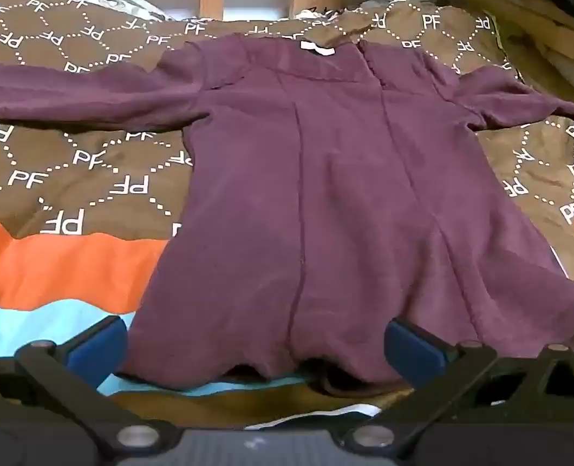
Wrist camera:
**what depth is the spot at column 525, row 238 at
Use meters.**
approximately 0.320m

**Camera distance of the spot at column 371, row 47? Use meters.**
approximately 0.563m

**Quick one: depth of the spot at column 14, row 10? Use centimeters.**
approximately 39.2cm

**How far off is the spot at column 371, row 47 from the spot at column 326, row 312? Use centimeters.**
approximately 48.2cm

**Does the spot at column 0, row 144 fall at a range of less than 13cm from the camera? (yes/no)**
no

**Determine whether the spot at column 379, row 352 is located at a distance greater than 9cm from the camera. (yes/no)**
yes

